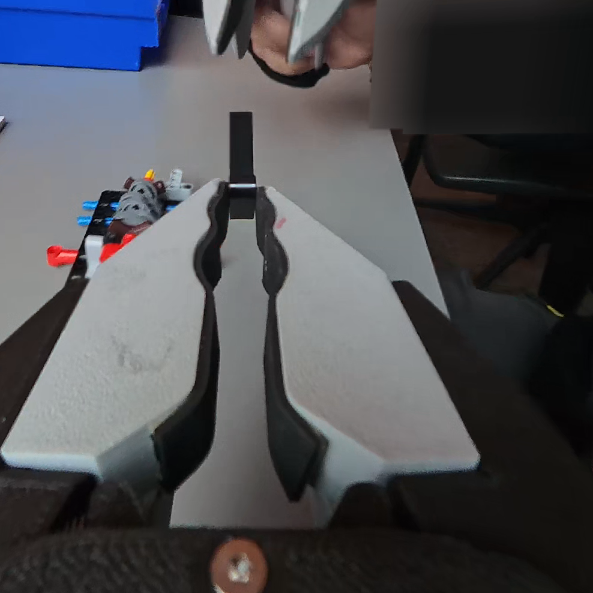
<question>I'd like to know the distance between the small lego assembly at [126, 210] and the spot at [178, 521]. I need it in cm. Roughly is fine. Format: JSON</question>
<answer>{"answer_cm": 14}</answer>
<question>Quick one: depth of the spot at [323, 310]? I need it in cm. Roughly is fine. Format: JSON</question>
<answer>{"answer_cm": 9}</answer>
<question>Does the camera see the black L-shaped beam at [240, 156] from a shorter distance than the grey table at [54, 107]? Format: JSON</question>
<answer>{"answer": true}</answer>
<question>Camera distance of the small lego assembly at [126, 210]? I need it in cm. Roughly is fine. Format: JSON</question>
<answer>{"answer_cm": 24}</answer>
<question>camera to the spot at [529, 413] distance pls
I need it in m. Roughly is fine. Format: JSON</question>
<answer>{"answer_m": 0.08}</answer>
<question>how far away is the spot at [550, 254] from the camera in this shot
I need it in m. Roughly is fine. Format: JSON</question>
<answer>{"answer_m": 0.49}</answer>
